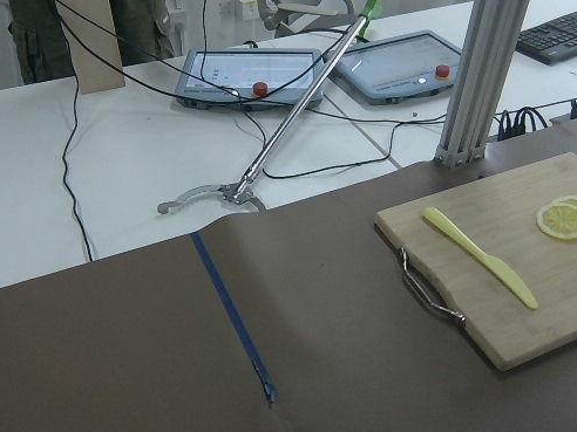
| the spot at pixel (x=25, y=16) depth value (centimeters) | 134 |
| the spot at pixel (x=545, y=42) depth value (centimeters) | 130 |
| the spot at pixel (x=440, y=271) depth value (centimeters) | 60 |
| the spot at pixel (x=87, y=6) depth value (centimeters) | 101 |
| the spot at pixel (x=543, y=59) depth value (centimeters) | 125 |
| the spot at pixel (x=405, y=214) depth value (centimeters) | 67 |
